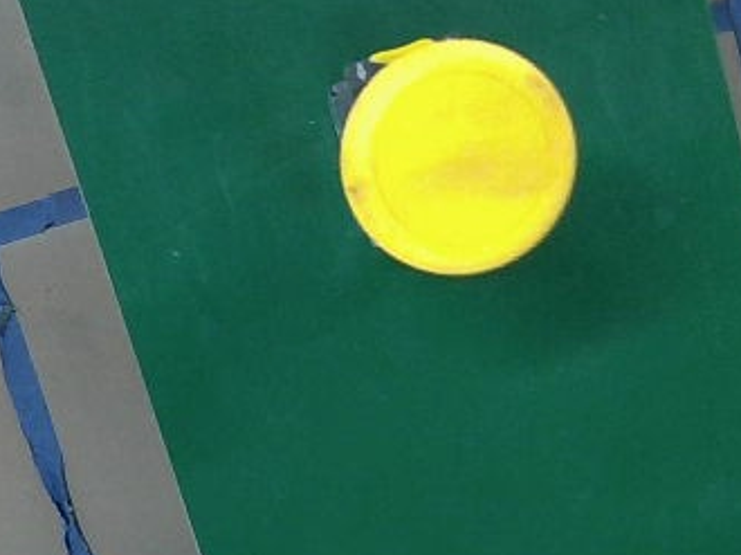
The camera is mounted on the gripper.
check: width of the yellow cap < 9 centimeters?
Yes.
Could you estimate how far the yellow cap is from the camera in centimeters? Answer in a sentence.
It's about 17.8 centimeters away.
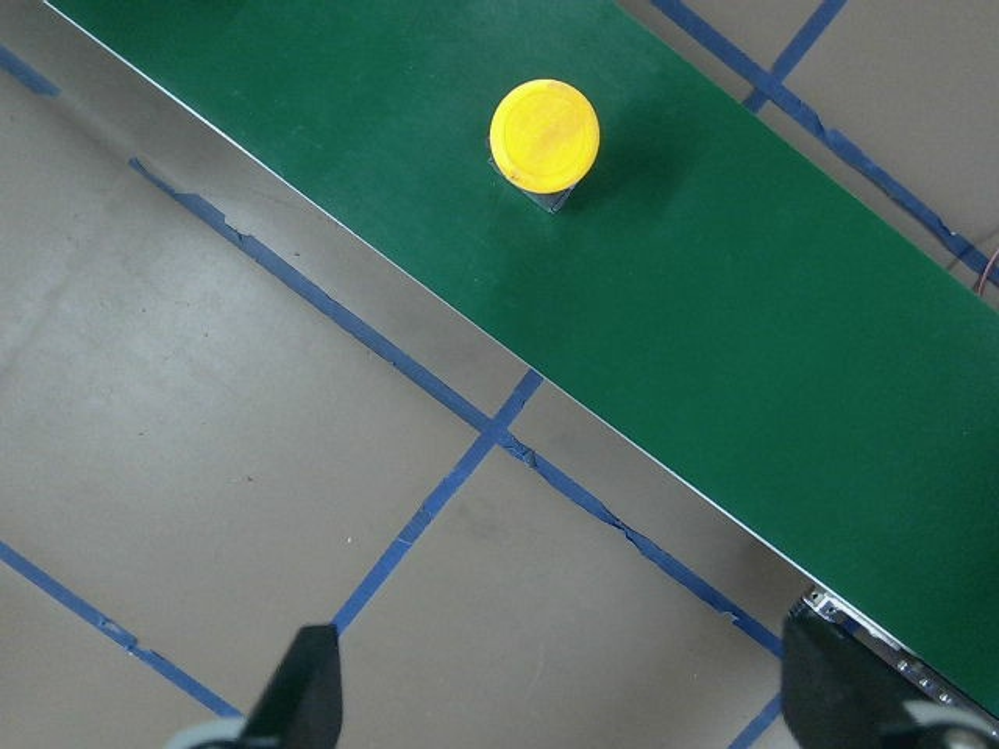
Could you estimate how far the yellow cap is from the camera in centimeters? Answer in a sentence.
It's about 25.8 centimeters away.
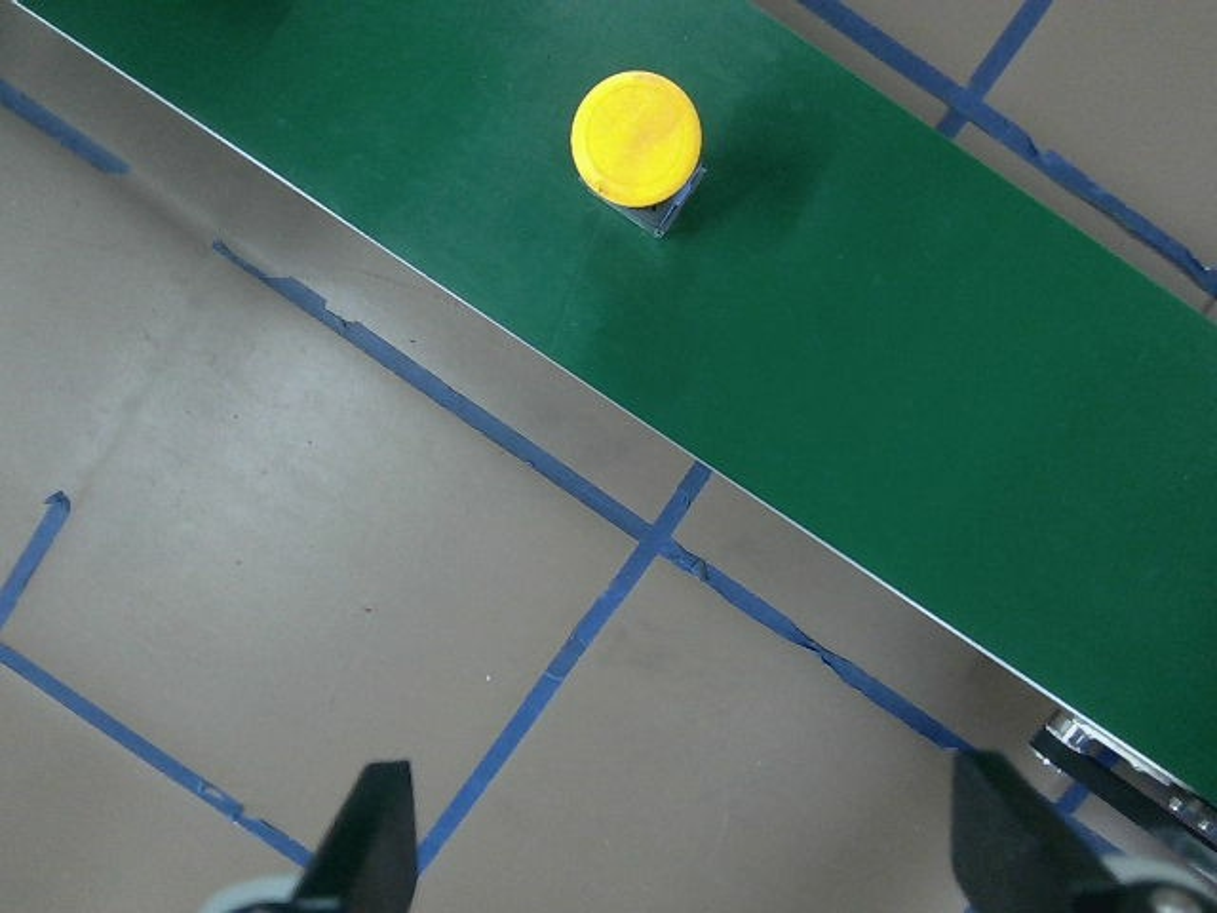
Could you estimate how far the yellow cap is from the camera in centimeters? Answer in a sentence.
It's about 25.2 centimeters away.
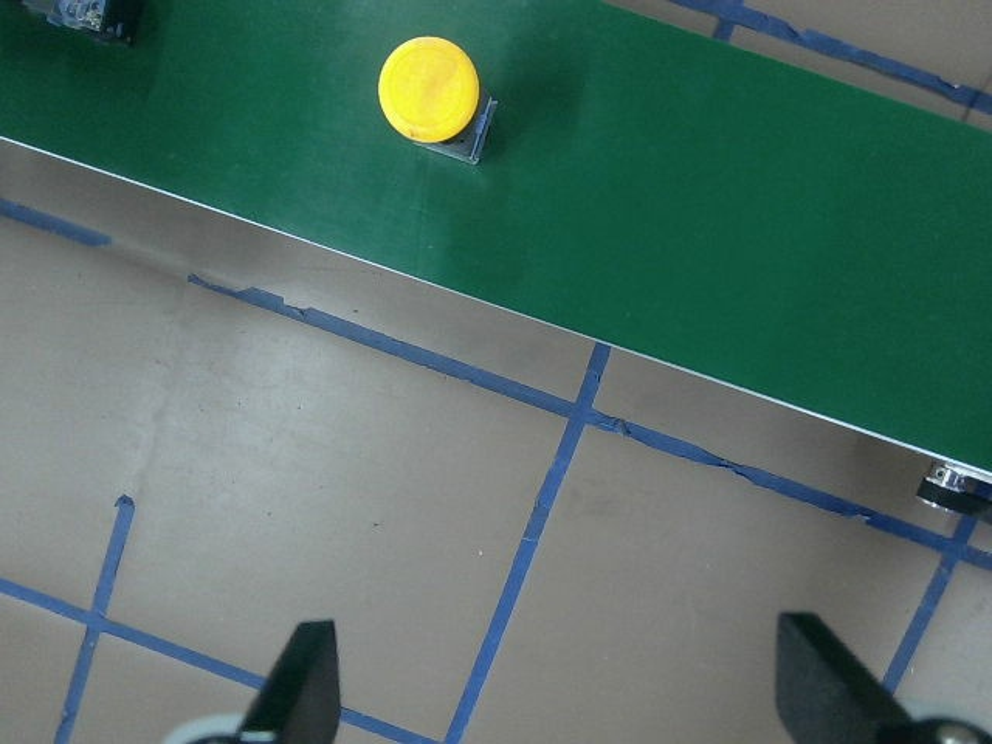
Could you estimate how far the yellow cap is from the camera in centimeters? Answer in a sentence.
It's about 29.1 centimeters away.
